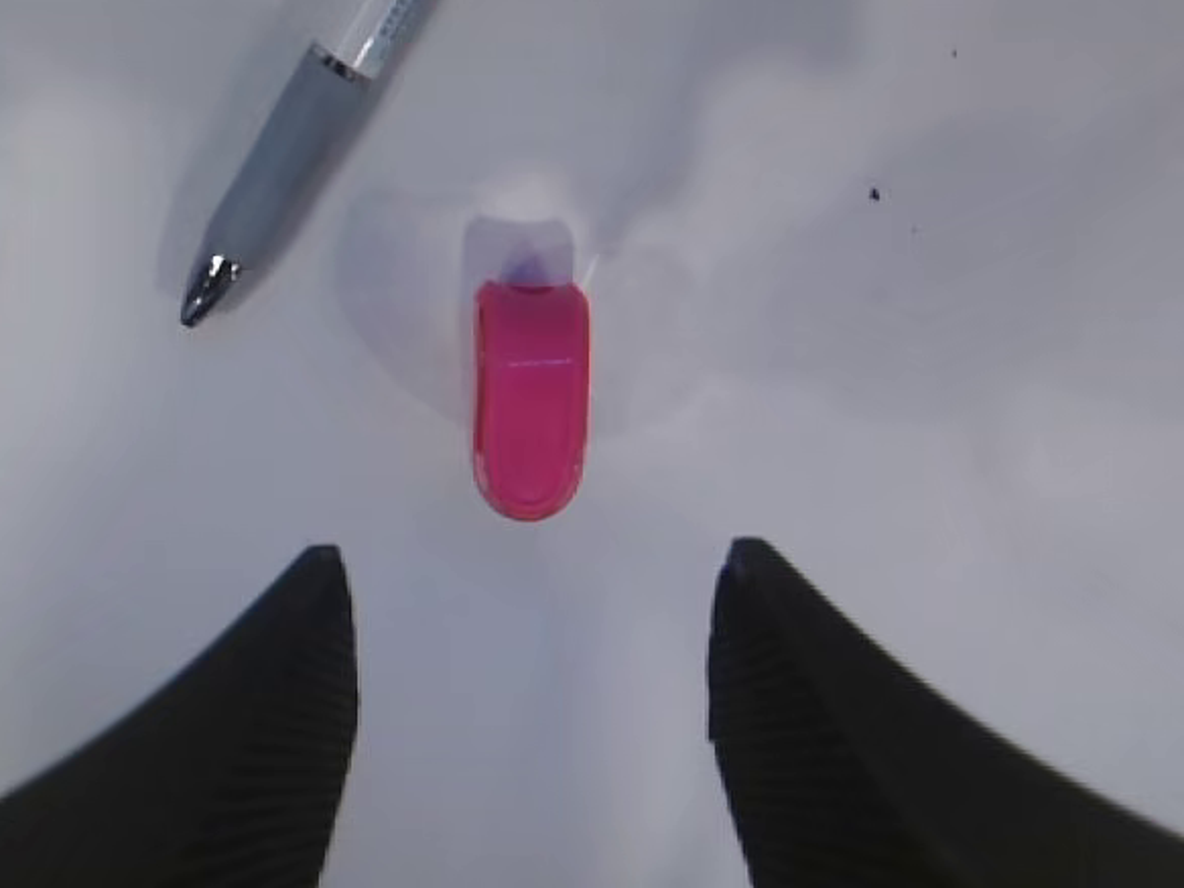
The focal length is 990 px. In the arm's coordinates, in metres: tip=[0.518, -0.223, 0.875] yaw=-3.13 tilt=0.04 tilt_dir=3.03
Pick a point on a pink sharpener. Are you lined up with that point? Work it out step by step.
Pink sharpener: pixel (529, 395)
Spot straight below the gripper: (510, 392)
Error right in the image ≈ 0.003 m
Error up in the image ≈ -0.001 m
Image right, in the arm's axes = (cos(yaw), sin(yaw)) = (cos(-3.13), sin(-3.13)) = (-1.000, -0.012)
Image up, in the arm's axes = (-sin(yaw), cos(yaw)) = (0.012, -1.000)
Move = error right × image right + error up × image up = 0.003 × (-1.000, -0.012) + (-0.001) × (0.012, -1.000) = (-0.003, 0.001) m
Target = tip + move = (0.518, -0.223) + (-0.003, 0.001) = (0.515, -0.222) m
Distance to move = √((-0.003)² + 0.001²) = 0.003 m
Lined up (within 0.02 m)? 0.003 < 0.02, so yes
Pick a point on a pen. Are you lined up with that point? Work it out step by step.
Pen: pixel (291, 157)
Spot straight below the gripper: (510, 392)
Error right in the image ≈ -0.037 m
Error up in the image ≈ 0.033 m
Image right, in the arm's axes = (cos(yaw), sin(yaw)) = (cos(-3.13), sin(-3.13)) = (-1.000, -0.012)
Image up, in the arm's axes = (-sin(yaw), cos(yaw)) = (0.012, -1.000)
Move = error right × image right + error up × image up = -0.037 × (-1.000, -0.012) + 0.033 × (0.012, -1.000) = (0.037, -0.033) m
Target = tip + move = (0.518, -0.223) + (0.037, -0.033) = (0.555, -0.256) m
Distance to move = √(0.037² + (-0.033)²) = 0.050 m
Lined up (within 0.02 m)? 0.050 ≥ 0.02, so no
